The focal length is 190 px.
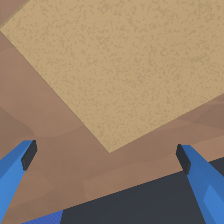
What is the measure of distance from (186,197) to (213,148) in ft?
1.411

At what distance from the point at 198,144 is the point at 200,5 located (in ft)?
0.495

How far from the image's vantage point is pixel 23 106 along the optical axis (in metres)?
0.160

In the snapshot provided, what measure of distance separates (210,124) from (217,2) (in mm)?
136

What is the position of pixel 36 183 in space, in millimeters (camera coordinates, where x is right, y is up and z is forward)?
(-84, -80, 207)

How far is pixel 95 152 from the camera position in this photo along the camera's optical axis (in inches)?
7.28

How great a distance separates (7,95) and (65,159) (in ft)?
0.269

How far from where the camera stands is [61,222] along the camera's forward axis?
672 mm

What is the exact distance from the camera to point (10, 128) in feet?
0.562

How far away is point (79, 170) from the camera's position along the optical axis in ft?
0.647

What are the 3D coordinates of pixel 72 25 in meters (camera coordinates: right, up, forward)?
(-0.012, 0.027, 0.057)

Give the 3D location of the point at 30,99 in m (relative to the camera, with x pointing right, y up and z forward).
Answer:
(-0.070, 0.011, 0.157)

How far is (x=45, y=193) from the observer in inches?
8.47

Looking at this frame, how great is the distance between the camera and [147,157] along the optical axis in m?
0.189

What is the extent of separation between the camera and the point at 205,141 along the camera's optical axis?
0.586 ft

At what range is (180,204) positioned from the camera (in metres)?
0.532
